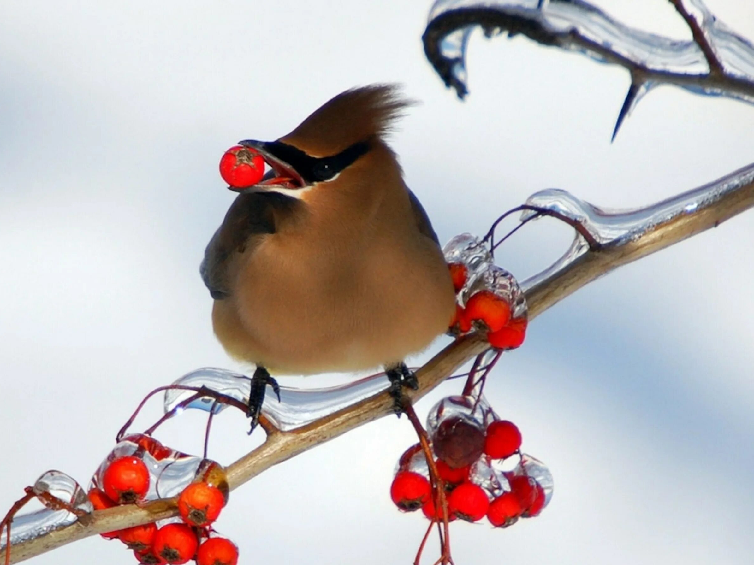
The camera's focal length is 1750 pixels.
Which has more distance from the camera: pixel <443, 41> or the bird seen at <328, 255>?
bird seen at <328, 255>

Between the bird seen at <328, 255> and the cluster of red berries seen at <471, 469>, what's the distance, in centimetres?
9

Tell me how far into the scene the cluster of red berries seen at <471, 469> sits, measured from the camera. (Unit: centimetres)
43

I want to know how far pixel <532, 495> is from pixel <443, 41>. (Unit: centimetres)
11

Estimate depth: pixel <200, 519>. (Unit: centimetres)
39

